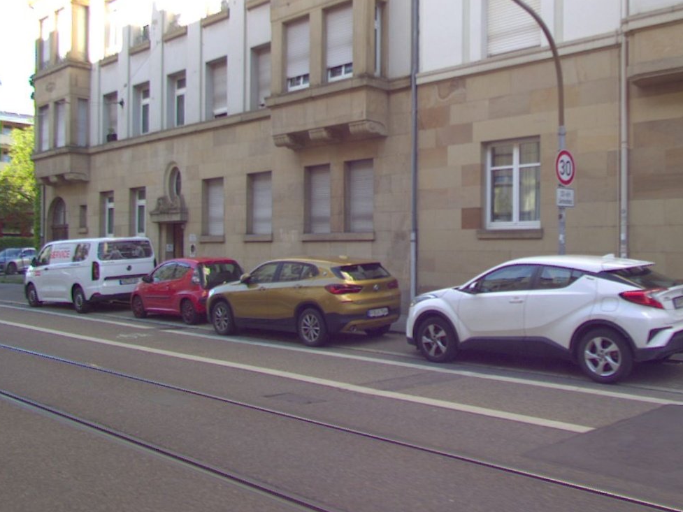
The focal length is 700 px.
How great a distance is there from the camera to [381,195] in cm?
1646

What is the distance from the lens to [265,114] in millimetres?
19631

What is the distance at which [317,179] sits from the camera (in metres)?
18.6

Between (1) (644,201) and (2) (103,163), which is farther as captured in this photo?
(2) (103,163)

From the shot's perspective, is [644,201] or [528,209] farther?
[528,209]

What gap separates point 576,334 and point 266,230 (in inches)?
504

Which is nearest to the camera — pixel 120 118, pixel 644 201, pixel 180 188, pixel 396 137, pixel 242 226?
pixel 644 201

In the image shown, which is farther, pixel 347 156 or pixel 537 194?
pixel 347 156

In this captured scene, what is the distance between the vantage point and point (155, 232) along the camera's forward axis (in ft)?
79.8

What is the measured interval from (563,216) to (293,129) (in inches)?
334

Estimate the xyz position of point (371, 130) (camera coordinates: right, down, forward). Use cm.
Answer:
(71, -280, 1601)

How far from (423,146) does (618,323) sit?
8.11m

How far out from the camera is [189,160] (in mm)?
22703

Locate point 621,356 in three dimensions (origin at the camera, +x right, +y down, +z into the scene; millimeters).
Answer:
(3464, 1212, 8372)

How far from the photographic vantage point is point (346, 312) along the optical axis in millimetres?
11777

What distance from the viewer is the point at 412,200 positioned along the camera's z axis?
1562 cm

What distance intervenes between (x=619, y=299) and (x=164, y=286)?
438 inches

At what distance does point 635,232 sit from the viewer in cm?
1191

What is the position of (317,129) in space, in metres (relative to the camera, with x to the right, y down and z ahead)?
(-0.57, -3.01, 17.11)

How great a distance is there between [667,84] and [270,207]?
11524 mm

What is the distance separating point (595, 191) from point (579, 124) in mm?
1286

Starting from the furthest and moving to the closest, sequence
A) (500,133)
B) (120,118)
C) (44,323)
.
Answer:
1. (120,118)
2. (44,323)
3. (500,133)

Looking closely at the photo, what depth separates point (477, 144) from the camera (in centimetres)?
1445
